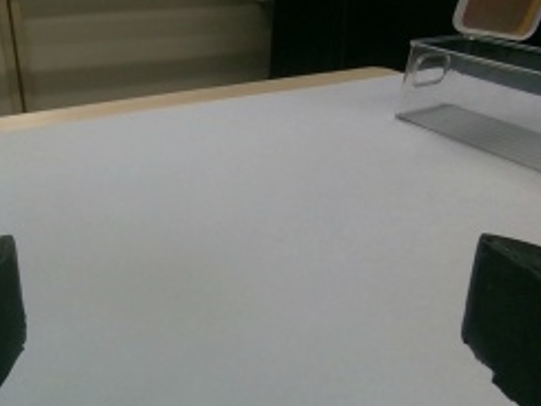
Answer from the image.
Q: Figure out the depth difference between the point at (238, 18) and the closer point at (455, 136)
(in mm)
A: 1374 millimetres
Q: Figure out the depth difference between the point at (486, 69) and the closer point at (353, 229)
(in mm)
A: 123 millimetres
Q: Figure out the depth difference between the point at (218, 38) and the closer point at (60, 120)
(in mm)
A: 1343 millimetres
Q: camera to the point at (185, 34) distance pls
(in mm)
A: 1702 millimetres
